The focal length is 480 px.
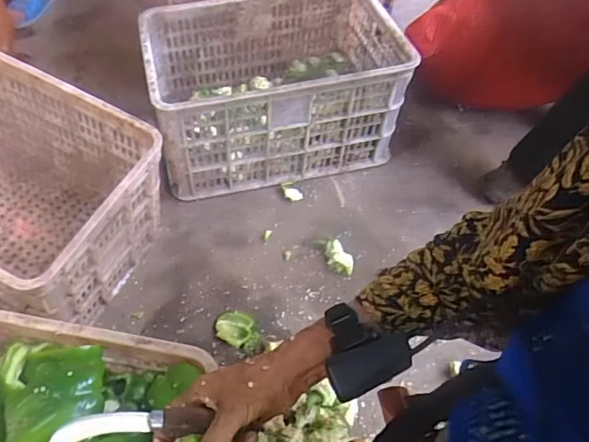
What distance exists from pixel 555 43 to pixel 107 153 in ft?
3.164

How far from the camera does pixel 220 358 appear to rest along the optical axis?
0.909m

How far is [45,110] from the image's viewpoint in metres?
0.976

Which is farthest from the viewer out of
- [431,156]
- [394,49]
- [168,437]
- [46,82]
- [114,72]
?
[114,72]

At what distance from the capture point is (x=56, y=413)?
1.626 feet

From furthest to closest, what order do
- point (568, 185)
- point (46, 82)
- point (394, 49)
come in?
point (394, 49) > point (46, 82) > point (568, 185)

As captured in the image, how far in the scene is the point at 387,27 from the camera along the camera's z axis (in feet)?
3.872

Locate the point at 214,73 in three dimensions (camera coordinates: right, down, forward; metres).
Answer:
(-0.235, -0.420, 1.365)

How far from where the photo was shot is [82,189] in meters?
1.125

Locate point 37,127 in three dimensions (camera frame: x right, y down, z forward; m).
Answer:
(-0.594, -0.215, 1.046)

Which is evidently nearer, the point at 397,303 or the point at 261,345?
the point at 397,303

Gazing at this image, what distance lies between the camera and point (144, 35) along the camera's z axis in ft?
3.428

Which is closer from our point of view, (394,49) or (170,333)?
(170,333)

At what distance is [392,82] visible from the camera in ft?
3.485

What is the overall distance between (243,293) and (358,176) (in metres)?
0.450

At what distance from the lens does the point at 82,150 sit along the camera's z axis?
1.029m

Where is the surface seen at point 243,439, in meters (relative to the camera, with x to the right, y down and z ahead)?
(-0.046, 0.188, 0.415)

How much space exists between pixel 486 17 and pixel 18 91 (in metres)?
1.042

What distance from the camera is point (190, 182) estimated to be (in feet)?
3.699

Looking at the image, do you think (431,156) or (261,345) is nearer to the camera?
(261,345)

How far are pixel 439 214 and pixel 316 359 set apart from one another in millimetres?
826

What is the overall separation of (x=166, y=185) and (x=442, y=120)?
790 millimetres

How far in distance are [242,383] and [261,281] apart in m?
0.628
